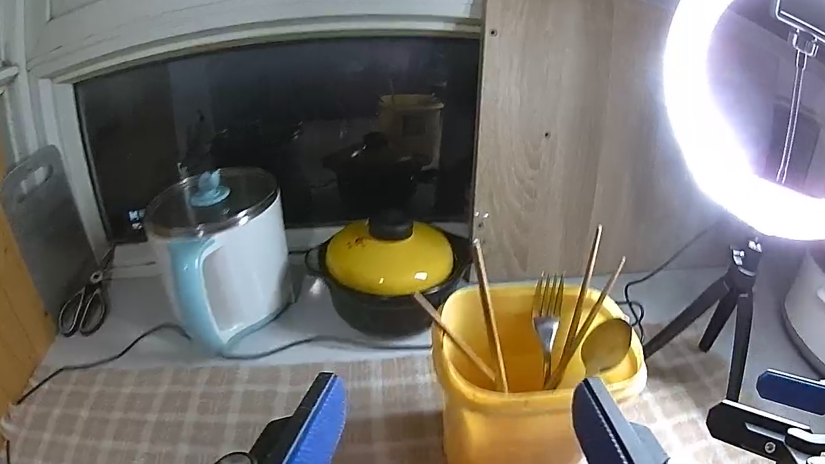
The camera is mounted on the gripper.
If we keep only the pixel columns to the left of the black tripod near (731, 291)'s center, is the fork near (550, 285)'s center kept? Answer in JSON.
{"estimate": "yes"}
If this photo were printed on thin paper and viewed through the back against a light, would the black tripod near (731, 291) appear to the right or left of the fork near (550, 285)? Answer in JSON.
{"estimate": "left"}
